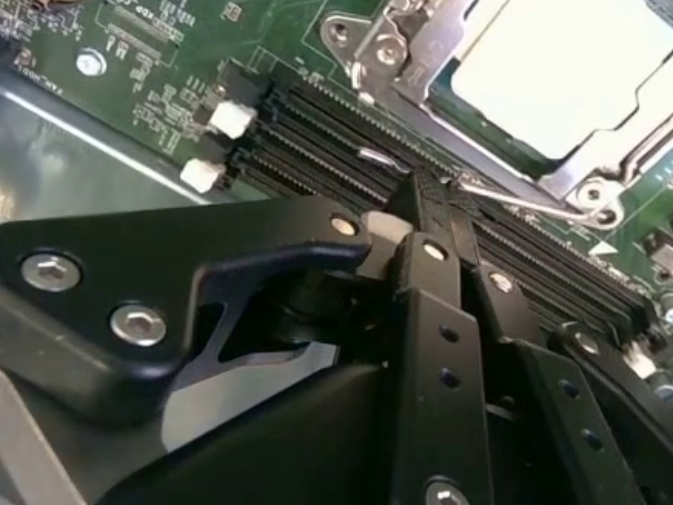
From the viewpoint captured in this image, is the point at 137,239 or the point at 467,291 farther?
the point at 467,291

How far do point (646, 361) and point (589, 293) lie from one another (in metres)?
0.028

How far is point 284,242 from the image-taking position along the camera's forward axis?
0.326 feet

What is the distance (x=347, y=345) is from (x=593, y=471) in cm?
4.9

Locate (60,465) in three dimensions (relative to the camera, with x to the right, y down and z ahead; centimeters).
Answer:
(-2.8, 2.2, 6.5)

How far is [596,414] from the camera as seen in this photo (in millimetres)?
88

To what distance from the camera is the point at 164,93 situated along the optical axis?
0.174 meters

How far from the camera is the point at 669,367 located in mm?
208

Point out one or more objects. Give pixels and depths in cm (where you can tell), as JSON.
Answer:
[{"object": "thin wire locking lever", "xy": [535, 207]}, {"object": "cpu cover", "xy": [405, 19], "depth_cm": 14.6}]

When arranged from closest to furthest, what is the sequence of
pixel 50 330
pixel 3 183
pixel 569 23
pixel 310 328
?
pixel 50 330
pixel 310 328
pixel 569 23
pixel 3 183

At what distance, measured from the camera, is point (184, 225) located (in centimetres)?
9.2

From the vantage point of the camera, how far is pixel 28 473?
0.070 meters

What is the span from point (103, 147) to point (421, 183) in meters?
0.094

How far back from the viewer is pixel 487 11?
0.458 feet

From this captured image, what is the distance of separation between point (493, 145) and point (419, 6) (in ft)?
0.143

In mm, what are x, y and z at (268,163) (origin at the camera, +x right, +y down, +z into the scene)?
(-19, -26, 180)

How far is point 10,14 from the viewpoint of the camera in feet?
0.547

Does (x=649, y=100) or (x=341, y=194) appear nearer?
(x=649, y=100)
